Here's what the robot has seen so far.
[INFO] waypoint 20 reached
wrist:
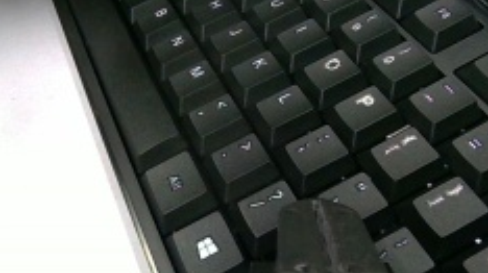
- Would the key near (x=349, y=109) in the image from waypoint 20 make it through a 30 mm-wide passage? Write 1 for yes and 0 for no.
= 1
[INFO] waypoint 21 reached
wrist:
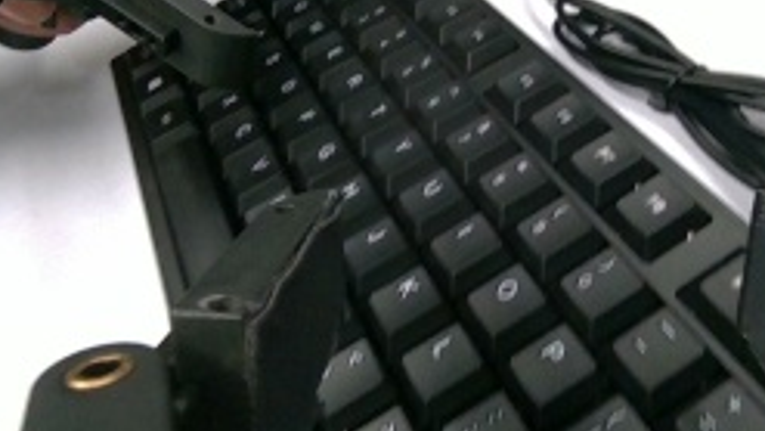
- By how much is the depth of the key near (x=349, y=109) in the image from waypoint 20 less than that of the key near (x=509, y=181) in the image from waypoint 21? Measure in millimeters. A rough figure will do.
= 39
